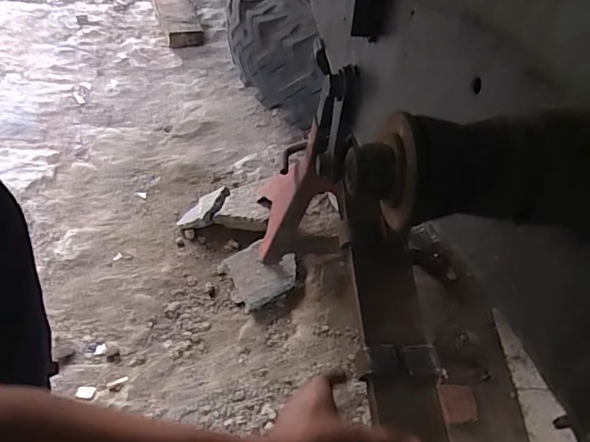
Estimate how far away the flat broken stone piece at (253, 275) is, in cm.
85.8
